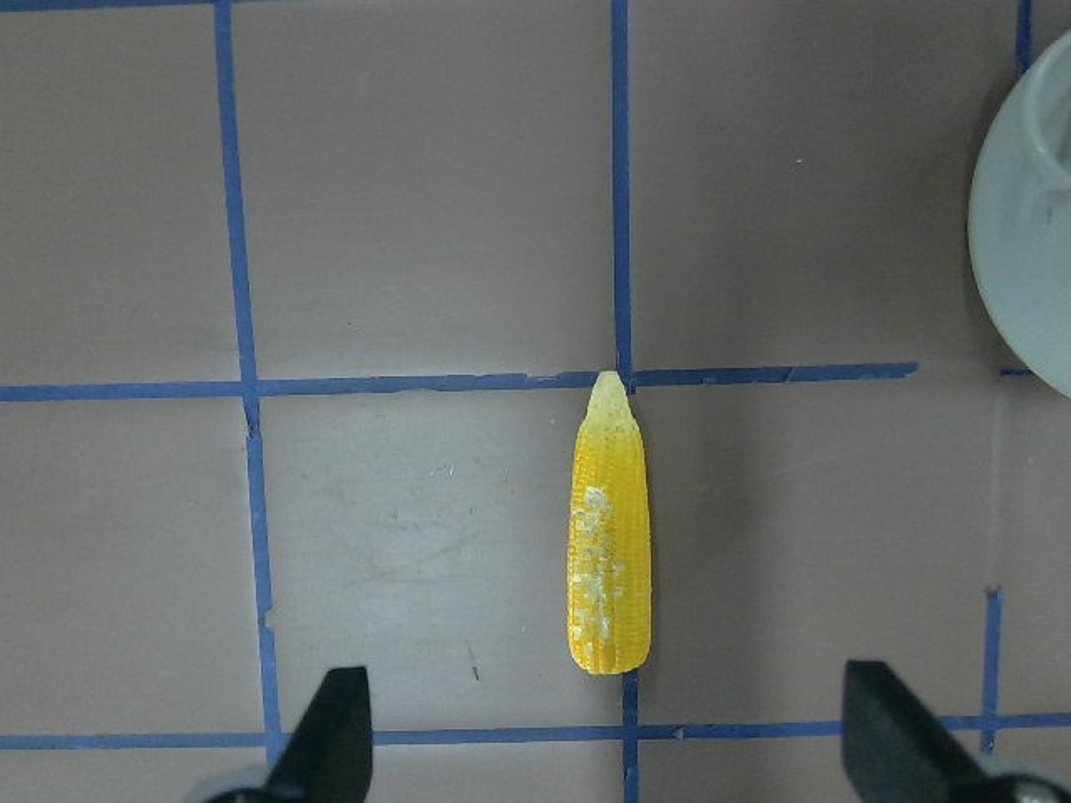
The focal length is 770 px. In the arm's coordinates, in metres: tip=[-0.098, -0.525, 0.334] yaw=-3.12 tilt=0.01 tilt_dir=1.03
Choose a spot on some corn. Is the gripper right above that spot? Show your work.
Corn: pixel (608, 619)
Spot straight below the gripper: (562, 434)
Offset right in the picture ≈ 0.027 m
Offset up in the picture ≈ -0.111 m
Picture right, in the arm's axes = (cos(yaw), sin(yaw)) = (cos(-3.12), sin(-3.12)) = (-1.000, -0.022)
Picture up, in the arm's axes = (-sin(yaw), cos(yaw)) = (0.022, -1.000)
Move = offset right * picture right + offset up * picture up = 0.027 * (-1.000, -0.022) + (-0.111) * (0.022, -1.000) = (-0.029, 0.110) m
New position = tip + move = (-0.098, -0.525) + (-0.029, 0.110) = (-0.127, -0.415) m
Distance to move = sqrt((-0.029)^2 + 0.110^2) = 0.114 m
Lined up (within 0.02 m)? 0.114 >= 0.02, so no
